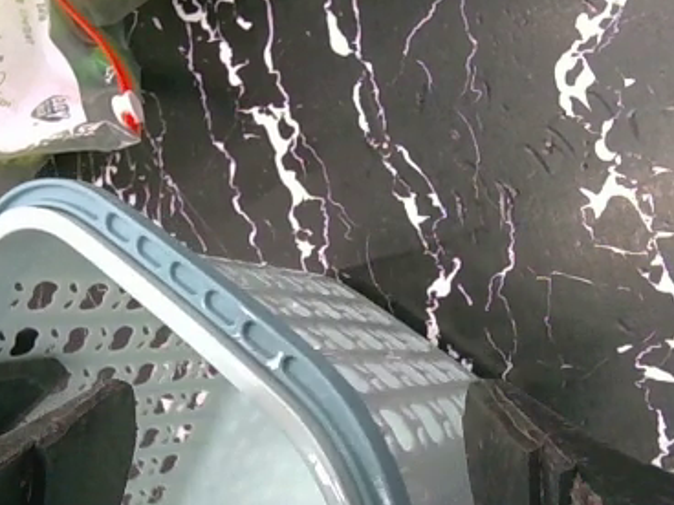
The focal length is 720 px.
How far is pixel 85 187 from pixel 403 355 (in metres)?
0.132

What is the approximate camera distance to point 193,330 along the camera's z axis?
184 millimetres

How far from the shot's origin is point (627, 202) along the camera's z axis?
296 millimetres

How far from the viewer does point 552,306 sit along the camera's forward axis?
311mm

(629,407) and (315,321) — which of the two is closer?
(315,321)

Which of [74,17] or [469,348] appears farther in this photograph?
[74,17]

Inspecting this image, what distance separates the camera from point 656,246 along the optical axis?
0.950 ft

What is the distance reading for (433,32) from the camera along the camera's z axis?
34.7cm

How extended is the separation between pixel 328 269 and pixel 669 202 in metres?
0.165

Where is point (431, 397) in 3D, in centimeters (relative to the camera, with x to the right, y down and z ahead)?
(3.2, 5.0, 24.4)

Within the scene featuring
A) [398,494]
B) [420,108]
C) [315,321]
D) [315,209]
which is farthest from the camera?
[315,209]

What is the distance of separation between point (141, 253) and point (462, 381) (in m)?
0.152

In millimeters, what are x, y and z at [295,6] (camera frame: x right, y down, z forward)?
(-22, -129, 391)

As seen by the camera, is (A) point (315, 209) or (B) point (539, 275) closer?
(B) point (539, 275)

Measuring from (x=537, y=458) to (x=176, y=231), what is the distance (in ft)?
1.175

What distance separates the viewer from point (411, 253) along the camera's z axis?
34.9 centimetres

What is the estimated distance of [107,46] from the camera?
37.9 cm

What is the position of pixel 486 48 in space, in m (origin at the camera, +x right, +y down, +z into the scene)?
(0.067, -0.091, 0.332)

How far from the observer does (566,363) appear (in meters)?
0.307

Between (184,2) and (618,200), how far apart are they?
0.277 metres

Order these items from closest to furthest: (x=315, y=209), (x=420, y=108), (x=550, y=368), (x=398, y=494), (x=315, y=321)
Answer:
(x=398, y=494) < (x=315, y=321) < (x=550, y=368) < (x=420, y=108) < (x=315, y=209)

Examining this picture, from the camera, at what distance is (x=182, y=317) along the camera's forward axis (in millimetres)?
185

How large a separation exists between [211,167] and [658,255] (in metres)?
0.245
